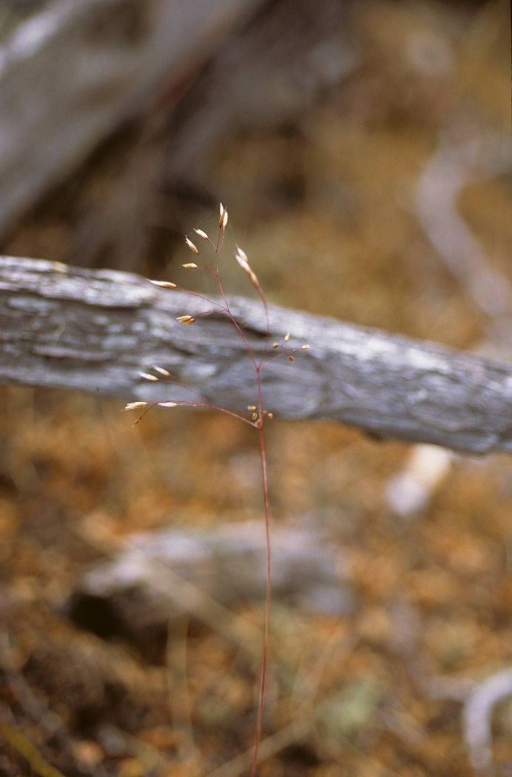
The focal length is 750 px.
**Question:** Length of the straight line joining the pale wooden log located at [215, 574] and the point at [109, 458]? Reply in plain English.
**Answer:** A string stretched from the pale wooden log located at [215, 574] to the point at [109, 458] would measure 10.0 cm.

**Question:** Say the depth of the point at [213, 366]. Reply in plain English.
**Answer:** The camera depth at the point at [213, 366] is 26.2 cm.

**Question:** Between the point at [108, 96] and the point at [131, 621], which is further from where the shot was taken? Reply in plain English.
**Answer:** In this photo, of the point at [131, 621] and the point at [108, 96], the more distant one is the point at [108, 96].

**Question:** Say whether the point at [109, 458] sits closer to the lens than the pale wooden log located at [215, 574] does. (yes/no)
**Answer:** No

